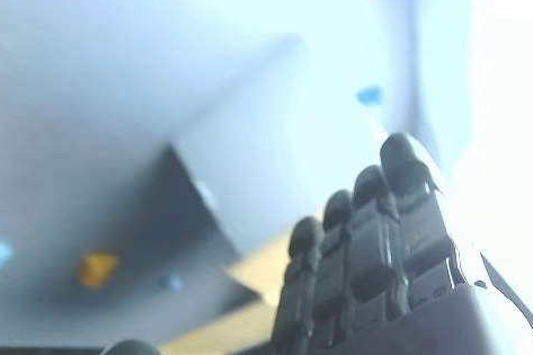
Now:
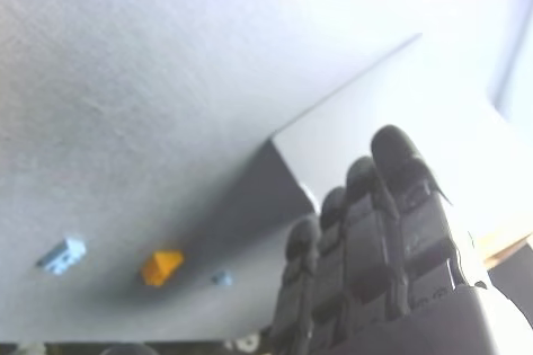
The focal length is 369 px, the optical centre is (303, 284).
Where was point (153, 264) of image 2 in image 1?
[86, 267]
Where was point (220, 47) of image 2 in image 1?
[89, 61]
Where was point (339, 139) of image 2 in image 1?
[228, 138]
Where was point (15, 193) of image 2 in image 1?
out of view
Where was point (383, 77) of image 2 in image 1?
[265, 80]
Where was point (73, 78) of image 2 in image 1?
out of view
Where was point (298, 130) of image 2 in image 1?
[193, 132]
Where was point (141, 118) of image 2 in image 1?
[29, 128]
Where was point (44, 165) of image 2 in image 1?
out of view
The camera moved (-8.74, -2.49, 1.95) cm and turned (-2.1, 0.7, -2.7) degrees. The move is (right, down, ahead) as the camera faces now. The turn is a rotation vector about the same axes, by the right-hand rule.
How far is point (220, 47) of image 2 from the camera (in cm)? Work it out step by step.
Same point in image 1: (89, 61)
Lens distortion: small
Without the rotation = (89, 61) rotated by (2.1, -0.7, 2.7) degrees = (89, 30)
Disparity in x = 89 - 220 = -131 px
Pixels from centre = 89 - 303 = -214 px
Depth = (focal length * move right - pixels from centre * move ahead) / disparity = (369 * (-8.74) - (-214) * 1.95) / (-131) = (-3225.06 - (-417.3)) / (-131) = -2807.76 / (-131) = 21.4 cm
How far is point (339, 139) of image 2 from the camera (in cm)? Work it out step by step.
Same point in image 1: (228, 138)
Lens distortion: small
Without the rotation = (228, 138) rotated by (2.1, -0.7, 2.7) degrees = (230, 118)
Disparity in x = 230 - 339 = -109 px
Pixels from centre = 230 - 303 = -73 px
Depth = (focal length * move right - pixels from centre * move ahead) / disparity = (369 * (-8.74) - (-73) * 1.95) / (-109) = (-3225.06 - (-142.35)) / (-109) = -3082.71 / (-109) = 28.3 cm
